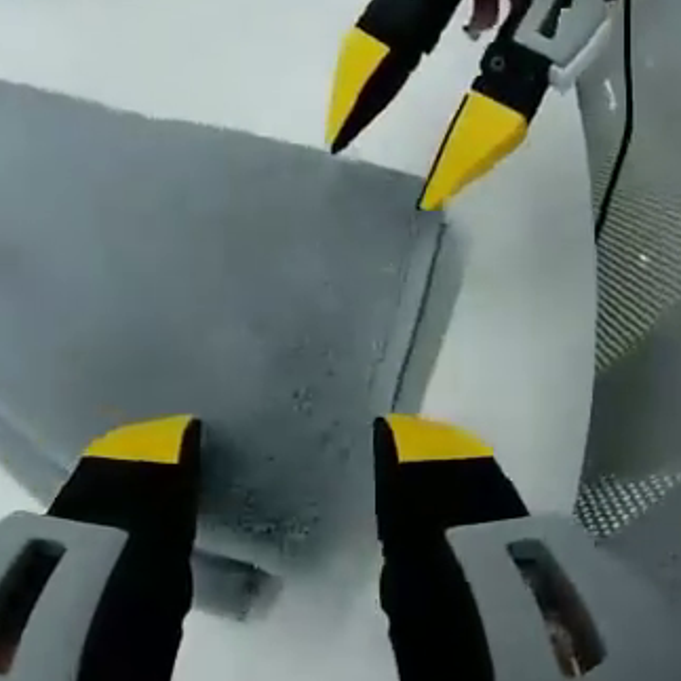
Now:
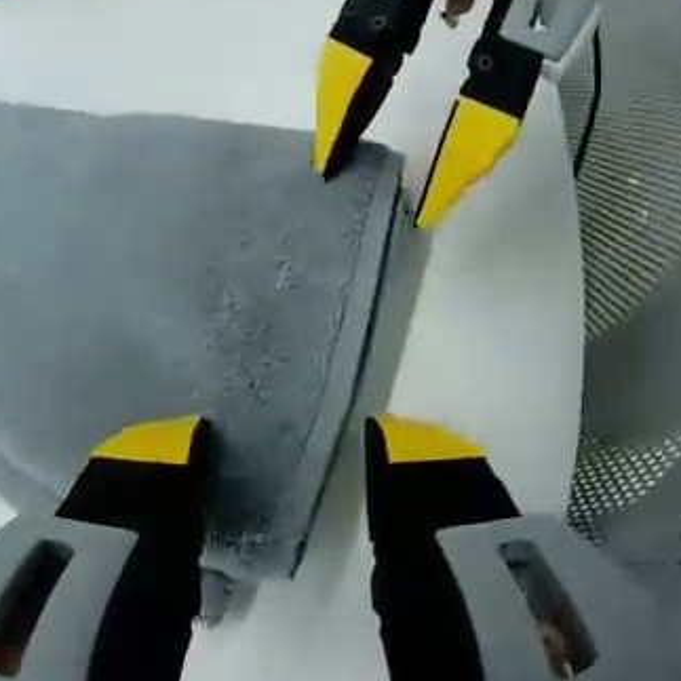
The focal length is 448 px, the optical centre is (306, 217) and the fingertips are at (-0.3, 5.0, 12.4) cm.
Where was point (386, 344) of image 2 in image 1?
[420, 365]
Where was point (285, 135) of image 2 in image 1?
[322, 157]
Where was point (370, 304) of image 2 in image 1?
[410, 325]
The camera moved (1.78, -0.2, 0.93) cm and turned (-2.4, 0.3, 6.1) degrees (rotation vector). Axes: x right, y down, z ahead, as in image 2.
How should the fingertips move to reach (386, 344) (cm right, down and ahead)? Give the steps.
Same point in image 1: (420, 365)
Lens distortion: too large to triangulate
Depth by eye ≈ 15.2 cm
Right of the camera ≈ 2.8 cm
Down from the camera ≈ 4.5 cm
Offset = (right, down, depth) - fingertips = (2.8, 4.5, 15.2) - (-0.3, 5.0, 12.4) = (3.1, -0.5, 2.8) cm
If I closed now, would that point be between the fingertips? no
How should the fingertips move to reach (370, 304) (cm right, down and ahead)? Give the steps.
Same point in image 1: (410, 325)
Lens distortion: too large to triangulate
Depth by eye ≈ 14.5 cm
Right of the camera = (x - centre x) × depth / focal length = (370 - 306) × 14.5 / 448 = 2.1 cm
Down from the camera = (y - centre y) × depth / focal length = (304 - 217) × 14.5 / 448 = 2.8 cm
Offset = (right, down, depth) - fingertips = (2.1, 2.8, 14.5) - (-0.3, 5.0, 12.4) = (2.4, -2.2, 2.1) cm
If I closed now, would that point be between the fingertips? no
